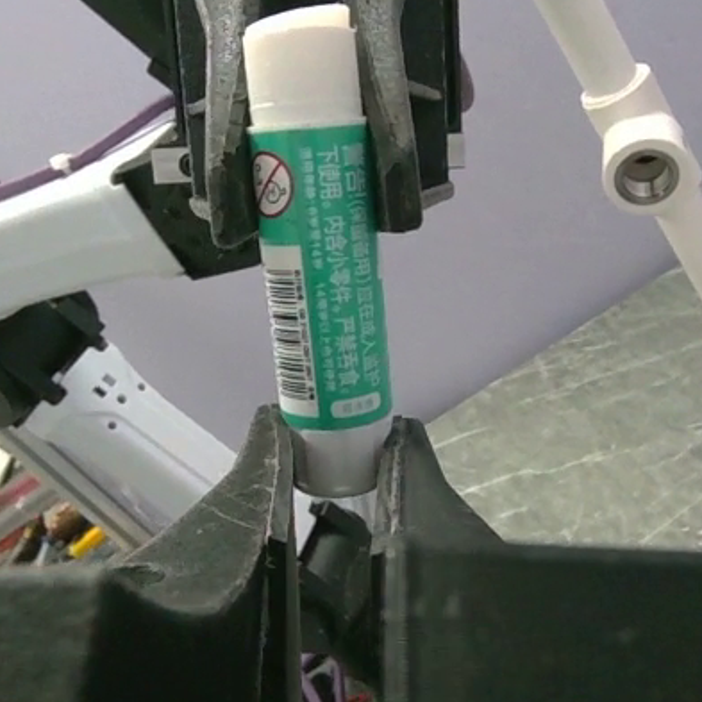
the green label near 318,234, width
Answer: 1.8 cm
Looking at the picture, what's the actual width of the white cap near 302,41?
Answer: 1.7 cm
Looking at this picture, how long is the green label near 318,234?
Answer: 4.5 cm
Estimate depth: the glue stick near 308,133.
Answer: 11.4 cm
